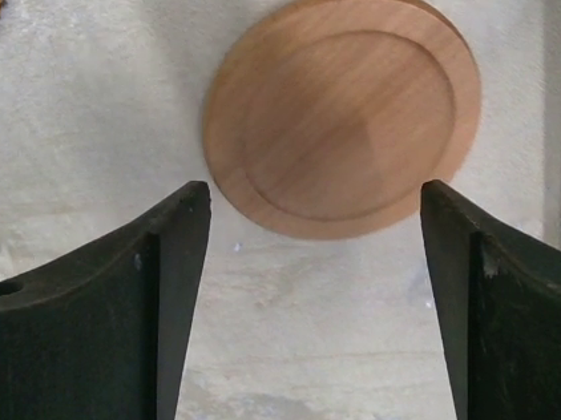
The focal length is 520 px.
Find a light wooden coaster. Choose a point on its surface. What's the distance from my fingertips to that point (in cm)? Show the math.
Where the fingertips would meet: pixel (314, 190), depth: about 15.0 cm
Light wooden coaster: pixel (343, 104), depth: about 16.0 cm
Forward = object depth - fingertip depth = 16.0 - 15.0 = 1.0 cm
Right of the fingertips: about 0.9 cm
Down from the fingertips: about -2.5 cm
Straight-line distance = sqrt(forward^2 + right^2 + down^2) = sqrt(1.0^2 + 0.9^2 + (-2.5)^2) = 2.8 cm
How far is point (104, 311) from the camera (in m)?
0.079
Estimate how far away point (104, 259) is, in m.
0.089
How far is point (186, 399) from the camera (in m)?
0.230
